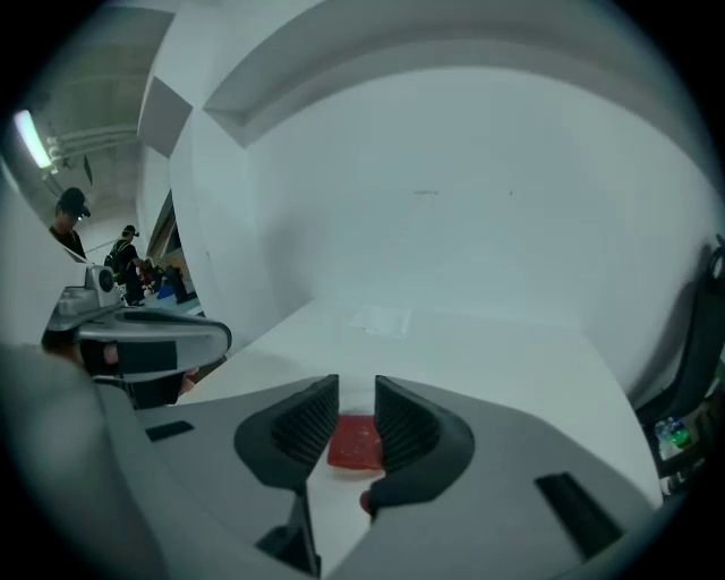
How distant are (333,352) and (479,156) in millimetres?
475

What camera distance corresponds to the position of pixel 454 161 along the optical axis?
25.9 cm

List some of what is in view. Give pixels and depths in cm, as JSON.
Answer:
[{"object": "meat", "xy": [357, 445], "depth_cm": 15.7}]

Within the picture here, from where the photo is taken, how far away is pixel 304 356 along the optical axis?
0.319 metres

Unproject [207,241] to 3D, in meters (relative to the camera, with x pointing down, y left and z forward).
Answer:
(-0.147, 0.471, 0.410)

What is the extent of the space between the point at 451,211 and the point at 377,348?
31.0cm

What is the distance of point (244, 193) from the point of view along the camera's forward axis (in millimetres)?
481

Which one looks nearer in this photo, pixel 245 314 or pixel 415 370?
pixel 415 370

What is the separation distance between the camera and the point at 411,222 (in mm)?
343

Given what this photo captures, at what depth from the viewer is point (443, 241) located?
33.2 centimetres

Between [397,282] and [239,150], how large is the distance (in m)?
0.695

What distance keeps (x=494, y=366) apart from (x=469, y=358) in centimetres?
4.7

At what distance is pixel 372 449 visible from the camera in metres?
0.154

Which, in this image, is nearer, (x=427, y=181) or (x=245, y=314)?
(x=427, y=181)

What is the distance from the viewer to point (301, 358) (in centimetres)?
31.3

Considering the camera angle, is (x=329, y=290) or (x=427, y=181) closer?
(x=427, y=181)

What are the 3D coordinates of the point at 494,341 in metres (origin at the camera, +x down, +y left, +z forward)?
(0.104, -0.266, 0.285)

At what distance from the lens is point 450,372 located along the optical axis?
25.0 centimetres
